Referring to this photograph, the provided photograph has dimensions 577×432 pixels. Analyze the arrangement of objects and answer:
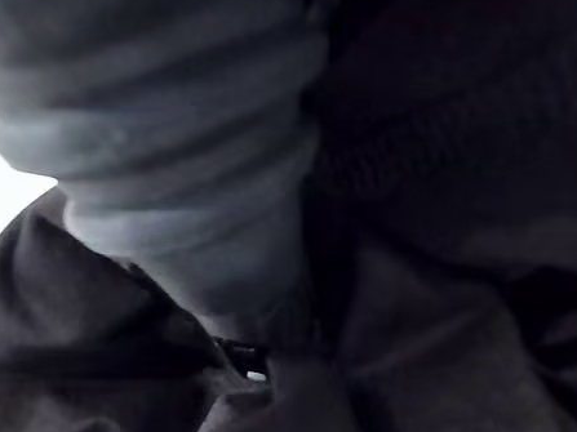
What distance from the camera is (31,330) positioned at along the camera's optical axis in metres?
0.099

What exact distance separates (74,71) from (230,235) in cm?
3.5

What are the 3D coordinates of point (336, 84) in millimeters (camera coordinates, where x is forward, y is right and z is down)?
(82, 10, -26)

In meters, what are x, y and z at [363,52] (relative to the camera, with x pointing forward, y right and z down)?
(0.090, 0.017, -0.036)

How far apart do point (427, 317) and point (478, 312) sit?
0.45 inches

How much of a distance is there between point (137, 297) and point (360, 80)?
0.074 m

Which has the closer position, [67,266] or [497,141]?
[497,141]

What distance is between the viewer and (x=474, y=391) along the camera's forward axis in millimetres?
74

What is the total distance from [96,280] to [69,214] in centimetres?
2.8

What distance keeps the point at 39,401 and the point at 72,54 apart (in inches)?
3.44

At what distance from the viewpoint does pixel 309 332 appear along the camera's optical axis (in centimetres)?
9.1

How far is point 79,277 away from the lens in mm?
101

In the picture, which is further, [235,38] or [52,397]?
[52,397]

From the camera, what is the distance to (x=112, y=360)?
0.101m

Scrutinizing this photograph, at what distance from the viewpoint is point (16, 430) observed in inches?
3.69

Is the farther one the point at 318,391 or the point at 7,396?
the point at 7,396

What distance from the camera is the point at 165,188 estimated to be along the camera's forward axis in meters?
0.069

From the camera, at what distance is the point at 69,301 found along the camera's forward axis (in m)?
0.100

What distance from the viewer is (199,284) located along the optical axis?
0.081 meters

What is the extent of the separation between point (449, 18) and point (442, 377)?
0.073 meters

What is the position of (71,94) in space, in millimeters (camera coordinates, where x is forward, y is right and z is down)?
(59, -30, -17)
